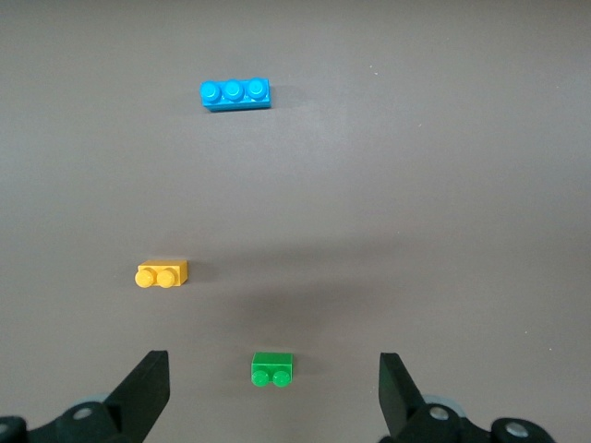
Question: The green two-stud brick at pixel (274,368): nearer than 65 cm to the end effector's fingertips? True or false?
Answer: true

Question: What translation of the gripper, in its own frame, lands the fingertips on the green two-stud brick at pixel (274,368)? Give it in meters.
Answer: Shift 0.027 m left, 0.193 m down and 0.372 m forward.

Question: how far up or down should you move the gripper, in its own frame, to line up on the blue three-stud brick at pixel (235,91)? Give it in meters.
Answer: Go 0.215 m up.

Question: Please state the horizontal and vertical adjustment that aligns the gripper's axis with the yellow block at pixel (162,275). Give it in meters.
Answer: Aligning the claw with the yellow block at pixel (162,275) in the gripper's own frame takes 0.189 m left and 0.042 m down.

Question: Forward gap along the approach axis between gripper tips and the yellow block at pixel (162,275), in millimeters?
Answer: 354 mm.

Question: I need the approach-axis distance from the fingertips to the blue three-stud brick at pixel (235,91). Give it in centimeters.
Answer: Around 34.3 cm forward.

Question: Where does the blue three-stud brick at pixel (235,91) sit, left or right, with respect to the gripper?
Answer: Left, as far as I can tell.

